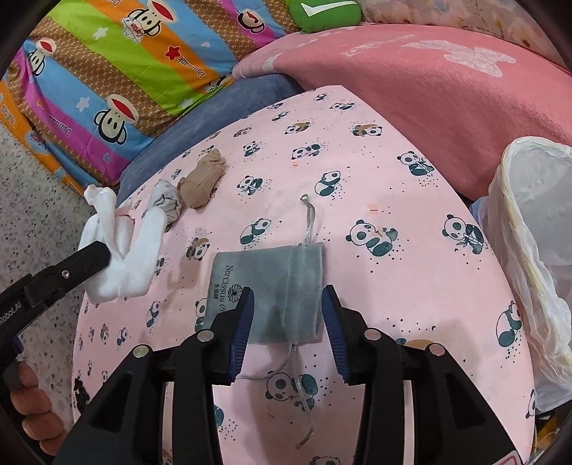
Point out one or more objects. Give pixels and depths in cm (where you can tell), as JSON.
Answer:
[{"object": "pink panda-print desk cover", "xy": [411, 286], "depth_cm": 11.9}, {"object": "white bin liner", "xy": [529, 250]}]

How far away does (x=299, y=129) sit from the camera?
0.27 meters

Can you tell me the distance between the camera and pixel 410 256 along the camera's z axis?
12.9cm

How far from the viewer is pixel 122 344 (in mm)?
197

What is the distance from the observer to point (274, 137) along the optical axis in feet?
0.93

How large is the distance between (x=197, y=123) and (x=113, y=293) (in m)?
0.66

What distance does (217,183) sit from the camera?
27.6cm

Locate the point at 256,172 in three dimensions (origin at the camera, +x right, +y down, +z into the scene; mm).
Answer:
(-36, -81, 251)

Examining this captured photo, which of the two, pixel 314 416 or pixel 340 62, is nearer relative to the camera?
pixel 314 416

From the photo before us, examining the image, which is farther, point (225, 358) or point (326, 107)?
point (326, 107)

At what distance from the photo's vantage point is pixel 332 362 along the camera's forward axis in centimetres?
11.6

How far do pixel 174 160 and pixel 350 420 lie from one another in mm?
530

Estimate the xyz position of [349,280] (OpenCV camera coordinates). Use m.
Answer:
(0.040, 0.026, 0.139)

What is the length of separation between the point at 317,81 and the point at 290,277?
20.88 inches

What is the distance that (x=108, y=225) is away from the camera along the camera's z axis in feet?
0.37

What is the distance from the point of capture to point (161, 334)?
0.592 feet

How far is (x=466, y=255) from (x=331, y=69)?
18.52 inches

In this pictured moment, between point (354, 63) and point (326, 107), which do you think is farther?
point (354, 63)
